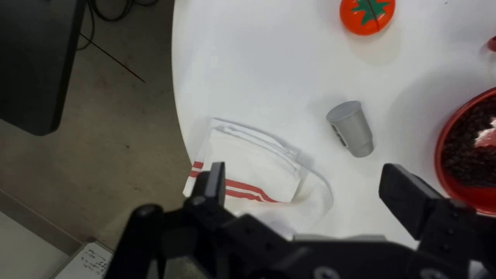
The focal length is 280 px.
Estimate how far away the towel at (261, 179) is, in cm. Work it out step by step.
Actual size ≈ 20.8 cm
Edges: (198, 153), (329, 208)
Size in the image = √((329 − 198)² + (208 − 153)²) = 142 px
Depth = focal length × actual size / size in the image = 280 × 20.8 / 142 = 41.0 cm
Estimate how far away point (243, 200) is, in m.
0.430
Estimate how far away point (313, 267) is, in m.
0.075
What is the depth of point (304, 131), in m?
0.414
